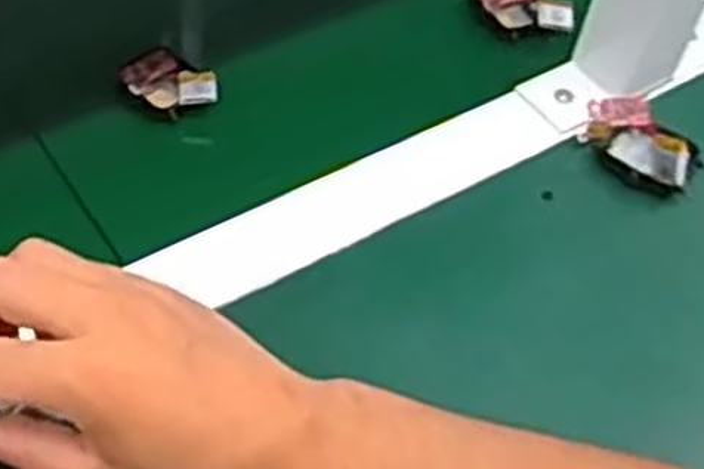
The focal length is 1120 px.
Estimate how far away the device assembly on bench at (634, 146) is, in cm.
56.5
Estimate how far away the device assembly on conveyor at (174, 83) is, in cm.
59.1
